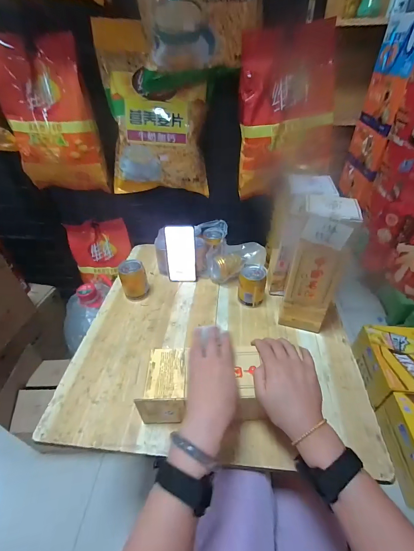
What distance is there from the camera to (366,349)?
102.7cm

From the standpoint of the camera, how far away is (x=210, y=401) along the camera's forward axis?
0.348 metres

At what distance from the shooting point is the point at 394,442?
0.834 metres

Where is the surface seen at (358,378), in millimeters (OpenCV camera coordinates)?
(294, 200, 515)

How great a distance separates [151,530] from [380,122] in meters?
1.885

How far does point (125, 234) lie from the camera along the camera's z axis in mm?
909

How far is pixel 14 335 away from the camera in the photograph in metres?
0.883

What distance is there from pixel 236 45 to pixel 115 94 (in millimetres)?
298

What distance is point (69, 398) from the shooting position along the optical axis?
0.500 metres

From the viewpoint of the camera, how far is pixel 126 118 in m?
0.656

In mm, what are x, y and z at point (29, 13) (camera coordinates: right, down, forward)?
(-378, -557, 565)

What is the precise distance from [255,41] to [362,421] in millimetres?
772

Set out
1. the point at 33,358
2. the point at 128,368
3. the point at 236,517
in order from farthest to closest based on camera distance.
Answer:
the point at 33,358 > the point at 128,368 > the point at 236,517

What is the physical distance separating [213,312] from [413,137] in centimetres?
127.6

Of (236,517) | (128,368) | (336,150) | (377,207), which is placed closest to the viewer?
(236,517)

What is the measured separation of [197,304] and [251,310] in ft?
0.447

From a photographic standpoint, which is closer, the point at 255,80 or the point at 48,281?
the point at 255,80

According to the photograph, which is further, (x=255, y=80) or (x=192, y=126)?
(x=192, y=126)

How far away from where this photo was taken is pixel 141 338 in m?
0.598

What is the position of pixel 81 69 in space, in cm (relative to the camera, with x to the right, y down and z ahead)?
(-29.6, -48.6, 62.5)

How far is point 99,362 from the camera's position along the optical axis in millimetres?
554

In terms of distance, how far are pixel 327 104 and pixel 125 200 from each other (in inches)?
23.97

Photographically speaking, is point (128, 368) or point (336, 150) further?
point (336, 150)
